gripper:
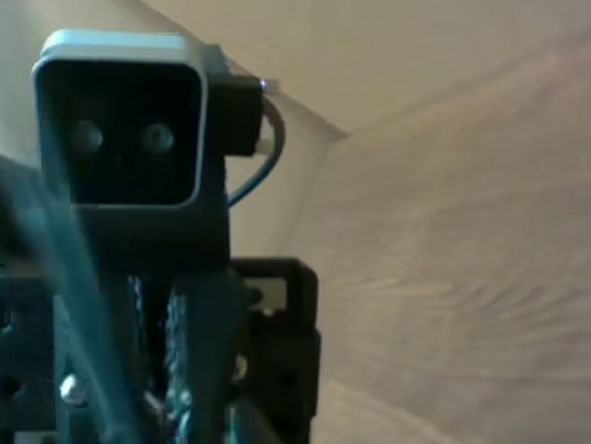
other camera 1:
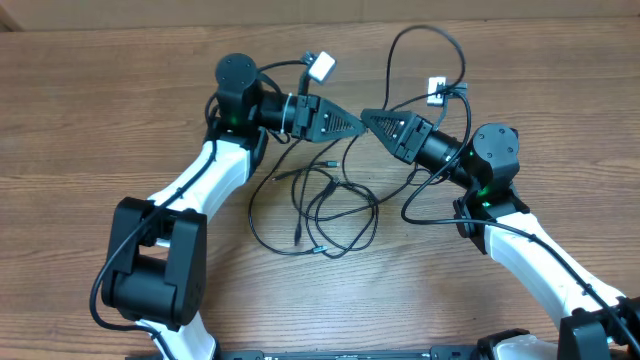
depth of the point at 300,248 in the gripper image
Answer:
0.935 m.
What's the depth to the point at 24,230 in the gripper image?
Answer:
0.216 m.
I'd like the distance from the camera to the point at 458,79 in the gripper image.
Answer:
0.716 m.
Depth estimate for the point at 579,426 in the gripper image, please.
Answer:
0.379 m.
